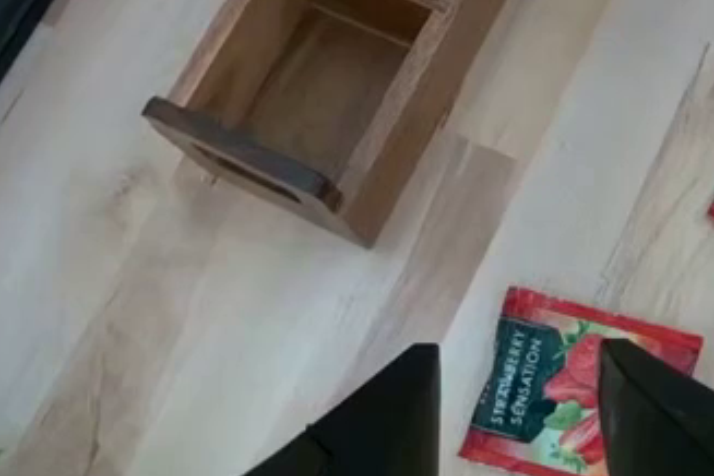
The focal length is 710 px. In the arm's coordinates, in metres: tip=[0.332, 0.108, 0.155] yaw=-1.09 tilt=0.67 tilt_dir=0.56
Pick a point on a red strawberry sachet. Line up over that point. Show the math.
Red strawberry sachet: pixel (575, 389)
Where the gripper would land: (514, 439)
Error right in the image ≈ 0.022 m
Error up in the image ≈ 0.017 m
Image right, in the arm's axes = (cos(yaw), sin(yaw)) = (cos(-1.09), sin(-1.09)) = (0.462, -0.887)
Image up, in the arm's axes = (-sin(yaw), cos(yaw)) = (0.887, 0.462)
Move = error right * image right + error up * image up = 0.022 * (0.462, -0.887) + 0.017 * (0.887, 0.462) = (0.025, -0.012) m
Target = tip + move = (0.332, 0.108) + (0.025, -0.012) = (0.357, 0.096) m
Distance to move = sqrt(0.025^2 + (-0.012)^2) = 0.028 m
Lined up before moving (within 0.02 m)? 0.028 >= 0.02, so no
